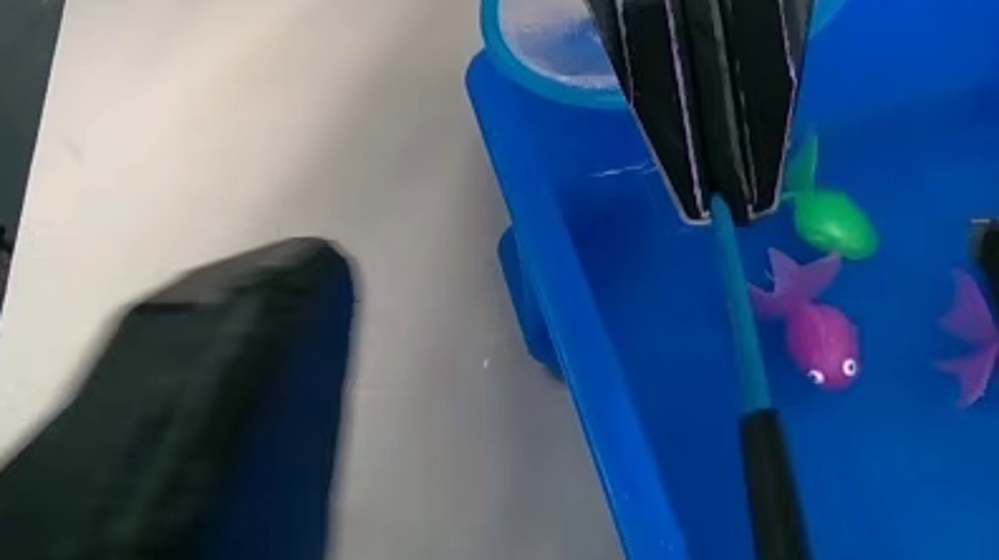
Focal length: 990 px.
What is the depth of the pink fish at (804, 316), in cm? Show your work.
Real span ~ 3.4 cm
Endpoints: (792, 261), (819, 384)
Span in the image = sqrt((819 - 792)**2 + (384 - 261)**2) = 126 px
Depth = focal length * real span / span in the image = 990 * 3.4 / 126 = 26.7 cm
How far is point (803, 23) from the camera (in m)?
0.117
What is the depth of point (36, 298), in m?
0.290
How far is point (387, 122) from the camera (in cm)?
32.0
